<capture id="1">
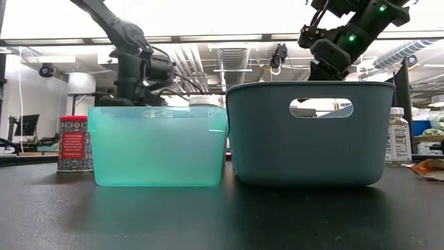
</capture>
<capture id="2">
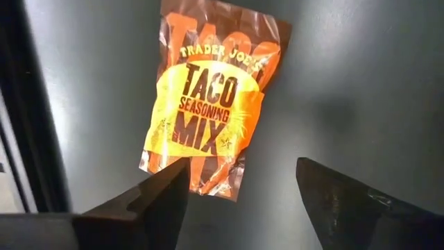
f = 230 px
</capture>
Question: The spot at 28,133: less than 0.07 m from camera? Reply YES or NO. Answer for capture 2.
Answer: NO

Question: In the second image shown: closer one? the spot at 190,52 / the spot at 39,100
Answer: the spot at 190,52

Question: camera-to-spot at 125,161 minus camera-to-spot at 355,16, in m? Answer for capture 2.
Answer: 0.059 m

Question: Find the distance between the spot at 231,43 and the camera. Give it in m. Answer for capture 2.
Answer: 0.130 m

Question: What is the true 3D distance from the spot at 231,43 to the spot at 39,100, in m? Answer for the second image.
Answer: 0.155 m

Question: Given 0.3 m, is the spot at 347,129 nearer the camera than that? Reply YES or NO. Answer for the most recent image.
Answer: YES

